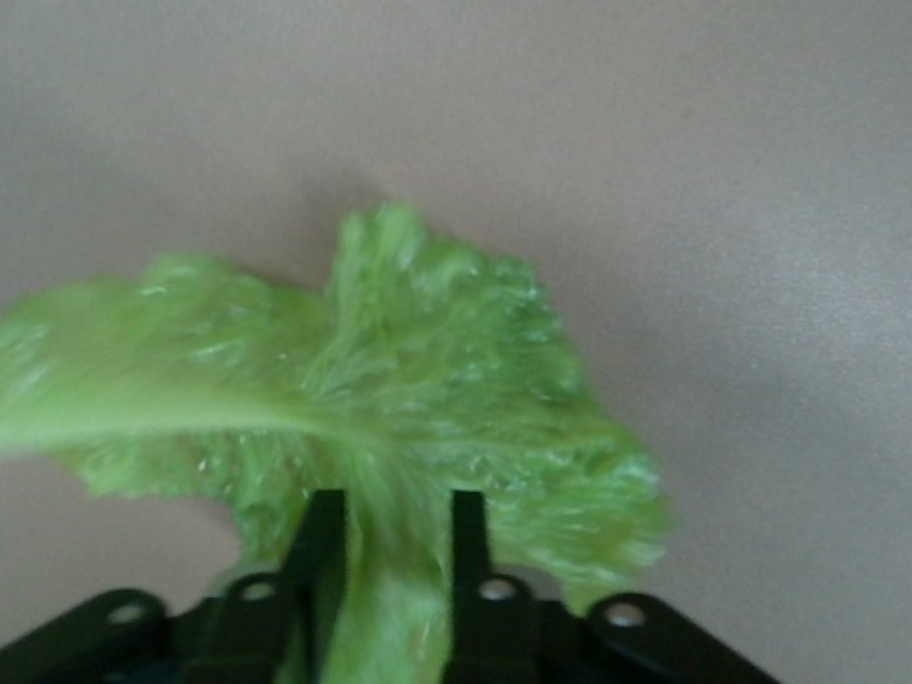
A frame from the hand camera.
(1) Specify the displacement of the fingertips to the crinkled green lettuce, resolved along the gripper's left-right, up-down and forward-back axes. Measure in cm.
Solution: 0.2 right, 3.7 up, 1.3 forward
